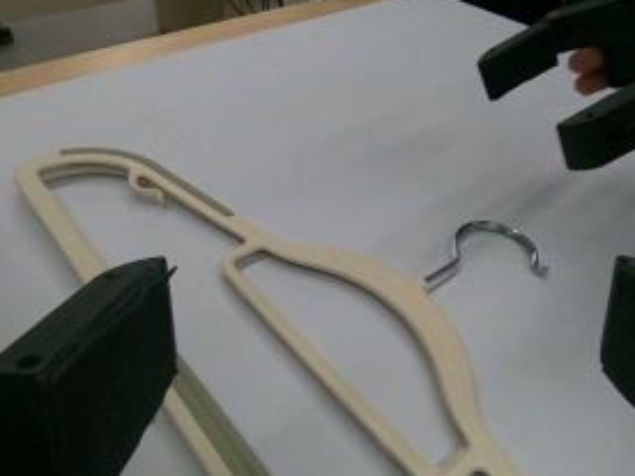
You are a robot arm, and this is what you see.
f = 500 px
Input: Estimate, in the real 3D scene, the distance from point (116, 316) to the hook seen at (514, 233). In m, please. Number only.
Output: 0.265
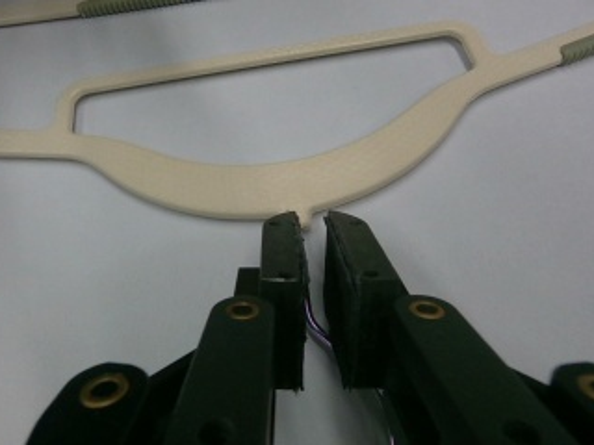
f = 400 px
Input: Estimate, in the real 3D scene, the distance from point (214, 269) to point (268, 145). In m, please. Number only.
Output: 0.053
